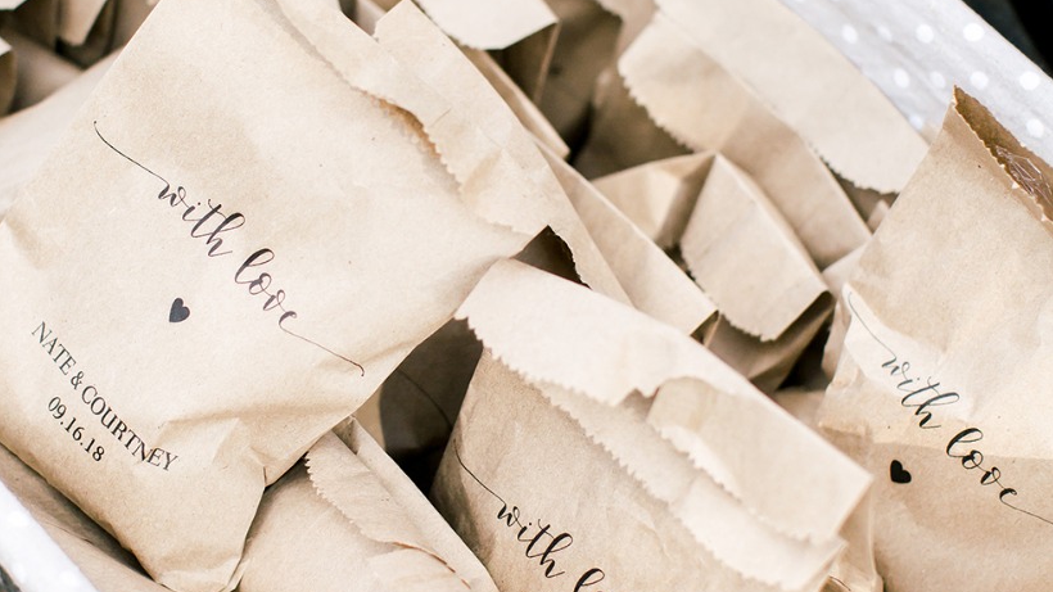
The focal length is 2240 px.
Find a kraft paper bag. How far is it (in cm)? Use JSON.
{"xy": [225, 260], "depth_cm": 62.6}
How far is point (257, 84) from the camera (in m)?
0.624
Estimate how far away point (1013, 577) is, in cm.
64.4
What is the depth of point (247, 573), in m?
0.639
